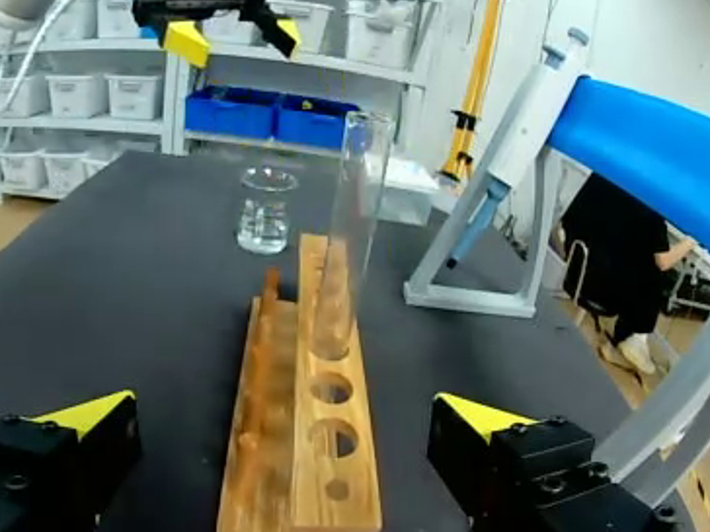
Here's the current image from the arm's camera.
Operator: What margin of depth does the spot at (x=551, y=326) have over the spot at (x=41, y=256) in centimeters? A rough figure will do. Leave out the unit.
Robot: 11
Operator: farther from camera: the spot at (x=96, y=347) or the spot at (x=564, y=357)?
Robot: spot at (x=564, y=357)
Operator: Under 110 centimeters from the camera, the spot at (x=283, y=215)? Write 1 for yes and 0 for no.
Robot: 1
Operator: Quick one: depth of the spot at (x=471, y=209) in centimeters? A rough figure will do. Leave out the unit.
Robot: 39
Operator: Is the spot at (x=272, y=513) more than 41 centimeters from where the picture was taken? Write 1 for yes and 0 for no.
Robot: 0
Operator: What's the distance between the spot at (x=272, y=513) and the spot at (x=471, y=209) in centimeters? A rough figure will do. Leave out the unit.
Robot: 32
